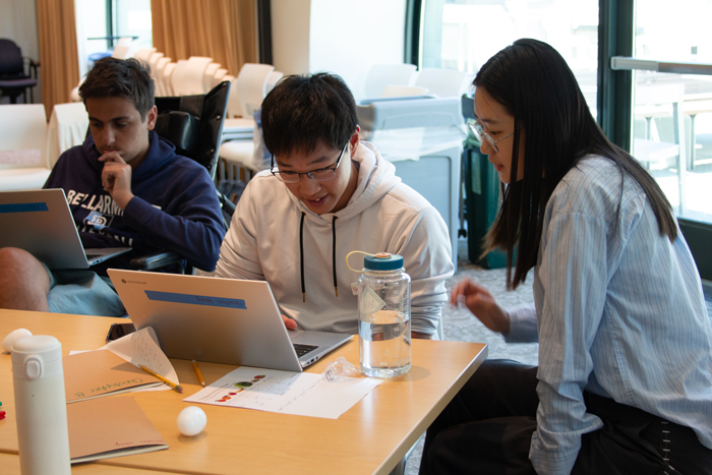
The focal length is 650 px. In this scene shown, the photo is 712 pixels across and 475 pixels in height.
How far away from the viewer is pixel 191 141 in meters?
2.44

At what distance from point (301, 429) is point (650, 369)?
0.55m

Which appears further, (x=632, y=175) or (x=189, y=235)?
(x=189, y=235)

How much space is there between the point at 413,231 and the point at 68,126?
3.01 m

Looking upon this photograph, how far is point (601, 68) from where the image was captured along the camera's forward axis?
11.2ft

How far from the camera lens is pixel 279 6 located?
5609mm

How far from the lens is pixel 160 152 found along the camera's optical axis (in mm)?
2086

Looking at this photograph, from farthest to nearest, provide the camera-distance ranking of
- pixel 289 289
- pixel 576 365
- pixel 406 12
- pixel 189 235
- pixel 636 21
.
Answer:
pixel 406 12 → pixel 636 21 → pixel 189 235 → pixel 289 289 → pixel 576 365

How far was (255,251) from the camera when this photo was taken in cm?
158

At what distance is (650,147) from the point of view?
3.38m

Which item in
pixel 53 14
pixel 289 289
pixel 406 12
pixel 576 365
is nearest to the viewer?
pixel 576 365

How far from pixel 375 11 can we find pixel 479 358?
4436 mm

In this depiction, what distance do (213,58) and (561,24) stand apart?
11.6 feet

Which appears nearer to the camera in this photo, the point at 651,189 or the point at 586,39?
the point at 651,189

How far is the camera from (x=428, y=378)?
106 centimetres

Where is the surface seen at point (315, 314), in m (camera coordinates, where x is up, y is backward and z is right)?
(-0.18, -1.51, -0.09)

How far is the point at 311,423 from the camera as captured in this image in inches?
36.6

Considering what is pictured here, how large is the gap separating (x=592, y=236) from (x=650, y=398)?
27 centimetres

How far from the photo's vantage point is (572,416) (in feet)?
3.35

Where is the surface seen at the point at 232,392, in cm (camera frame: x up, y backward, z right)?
(-25, -104, -20)

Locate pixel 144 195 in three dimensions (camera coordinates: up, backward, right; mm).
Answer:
(131, -2049, -665)

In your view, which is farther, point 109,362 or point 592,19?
point 592,19

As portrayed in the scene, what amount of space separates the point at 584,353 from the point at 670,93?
2673 mm
